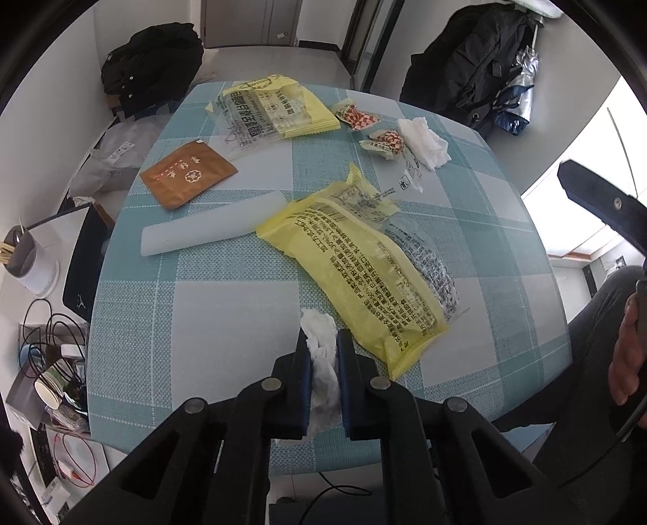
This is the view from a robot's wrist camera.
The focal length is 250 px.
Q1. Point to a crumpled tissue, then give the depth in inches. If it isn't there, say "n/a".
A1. <319, 329>, 4.4 inches

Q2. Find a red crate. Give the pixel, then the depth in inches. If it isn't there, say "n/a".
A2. n/a

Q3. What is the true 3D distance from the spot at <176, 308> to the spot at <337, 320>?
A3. 3.7 inches

